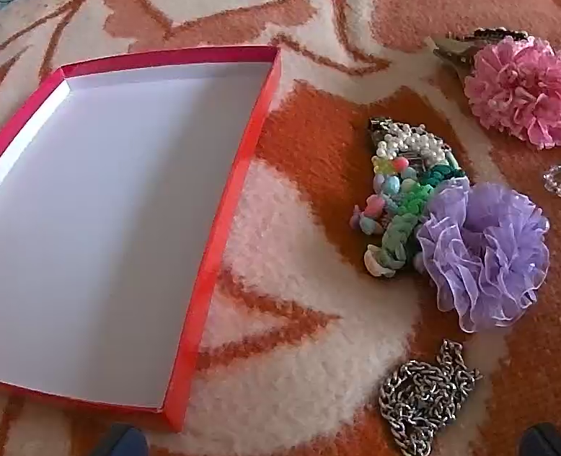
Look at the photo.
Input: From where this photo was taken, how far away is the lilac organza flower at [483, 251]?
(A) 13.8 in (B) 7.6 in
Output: (B) 7.6 in
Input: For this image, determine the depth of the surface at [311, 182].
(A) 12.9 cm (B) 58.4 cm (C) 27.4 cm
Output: (C) 27.4 cm
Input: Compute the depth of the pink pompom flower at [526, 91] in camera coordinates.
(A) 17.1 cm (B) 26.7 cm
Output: (B) 26.7 cm
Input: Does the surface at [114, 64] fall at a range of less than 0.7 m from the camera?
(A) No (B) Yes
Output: (B) Yes
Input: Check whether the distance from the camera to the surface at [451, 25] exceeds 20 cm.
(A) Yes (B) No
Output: (A) Yes
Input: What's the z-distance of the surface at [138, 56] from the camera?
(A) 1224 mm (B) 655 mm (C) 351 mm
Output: (C) 351 mm
